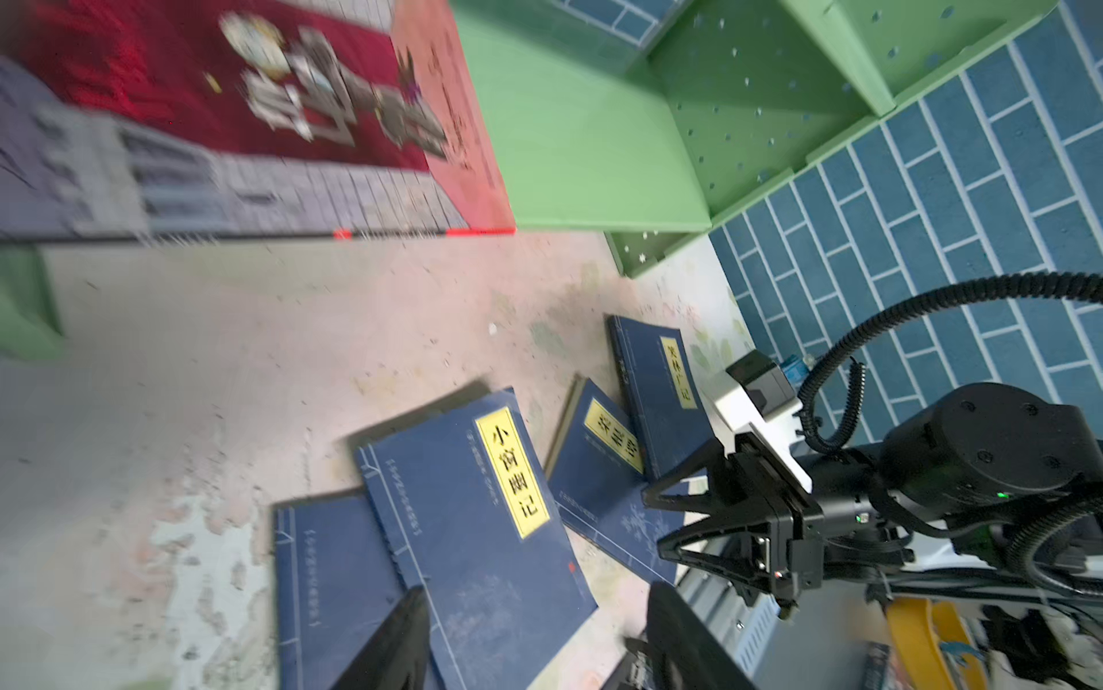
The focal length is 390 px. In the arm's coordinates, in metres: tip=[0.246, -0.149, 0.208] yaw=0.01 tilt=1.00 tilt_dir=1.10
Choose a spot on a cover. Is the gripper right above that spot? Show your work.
Cover: at (339, 587)
Where the gripper would land: (350, 570)
Error right in the picture ≈ -0.004 m
Error up in the picture ≈ -0.009 m
Picture right, in the arm's axes = (cos(yaw), sin(yaw)) = (cos(0.01), sin(0.01)) = (1.000, 0.010)
Picture up, in the arm's axes = (-sin(yaw), cos(yaw)) = (-0.010, 1.000)
Move = error right · picture right + error up · picture up = -0.004 · (1.000, 0.010) + (-0.009) · (-0.010, 1.000) = (-0.004, -0.009) m
Goal = tip + move = (0.246, -0.149) + (-0.004, -0.009) = (0.242, -0.158) m
Length of the move = √((-0.004)² + (-0.009)²) = 0.010 m
Lined up (within 0.02 m)? 0.010 < 0.02, so yes
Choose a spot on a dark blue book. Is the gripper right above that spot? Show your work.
Dark blue book: at (454, 478)
Where the gripper would land: (350, 570)
Error right in the picture ≈ 0.060 m
Error up in the picture ≈ 0.054 m
Picture right, in the arm's axes = (cos(yaw), sin(yaw)) = (cos(0.01), sin(0.01)) = (1.000, 0.010)
Picture up, in the arm's axes = (-sin(yaw), cos(yaw)) = (-0.010, 1.000)
Move = error right · picture right + error up · picture up = 0.060 · (1.000, 0.010) + 0.054 · (-0.010, 1.000) = (0.059, 0.055) m
Goal = tip + move = (0.246, -0.149) + (0.059, 0.055) = (0.305, -0.094) m
Length of the move = √(0.059² + 0.055²) = 0.081 m
Lined up (within 0.02 m)? 0.081 ≥ 0.02, so no
